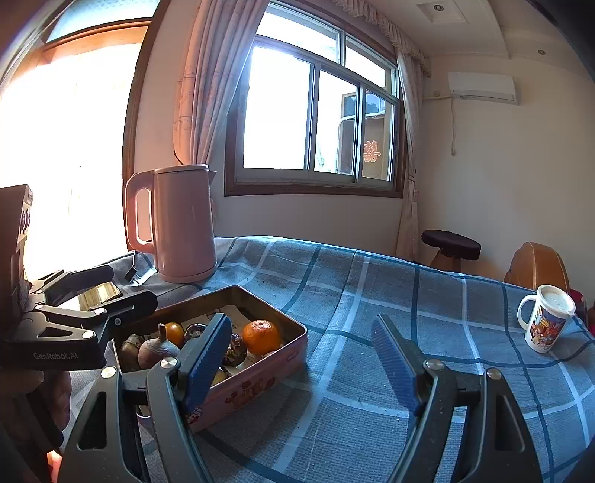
the point at x=172, y=138 camera depth - 0.87 m
camera depth of the point at x=201, y=379 - 0.08 m
the point at x=425, y=141 depth from viewpoint - 2.08 m
the point at x=459, y=232 minus the point at x=322, y=94 depth - 0.61 m
